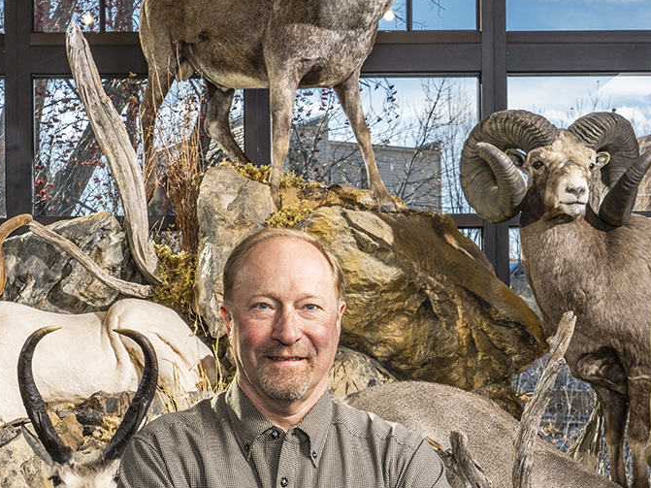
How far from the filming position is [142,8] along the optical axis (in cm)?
510

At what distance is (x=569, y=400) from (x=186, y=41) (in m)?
2.80

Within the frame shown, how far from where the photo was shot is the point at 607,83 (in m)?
5.68

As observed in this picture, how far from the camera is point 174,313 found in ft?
14.9

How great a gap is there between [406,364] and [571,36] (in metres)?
2.24

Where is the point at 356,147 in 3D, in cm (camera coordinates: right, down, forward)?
(17, -54, 552)

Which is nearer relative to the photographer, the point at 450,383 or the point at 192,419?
the point at 192,419

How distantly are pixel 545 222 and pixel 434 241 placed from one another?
727 millimetres

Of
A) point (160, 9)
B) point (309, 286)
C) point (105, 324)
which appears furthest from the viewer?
point (160, 9)

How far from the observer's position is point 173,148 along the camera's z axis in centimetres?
521

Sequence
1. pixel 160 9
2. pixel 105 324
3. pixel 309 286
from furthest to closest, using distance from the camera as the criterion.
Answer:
pixel 160 9, pixel 105 324, pixel 309 286

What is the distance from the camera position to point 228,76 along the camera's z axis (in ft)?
16.2

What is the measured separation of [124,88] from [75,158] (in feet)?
1.58

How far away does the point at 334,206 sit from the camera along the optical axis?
4754 millimetres

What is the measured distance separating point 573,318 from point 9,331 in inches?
91.7

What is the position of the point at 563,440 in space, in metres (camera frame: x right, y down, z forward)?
(1.28, 1.06, 5.26)

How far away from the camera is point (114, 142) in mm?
4688

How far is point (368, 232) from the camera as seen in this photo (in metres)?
4.68

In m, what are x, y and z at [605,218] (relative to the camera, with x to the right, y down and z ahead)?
(1.24, -0.11, 4.36)

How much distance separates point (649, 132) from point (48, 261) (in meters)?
3.42

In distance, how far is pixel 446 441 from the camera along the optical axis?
3.87 metres

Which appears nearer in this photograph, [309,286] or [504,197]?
[309,286]

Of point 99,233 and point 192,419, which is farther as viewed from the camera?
point 99,233
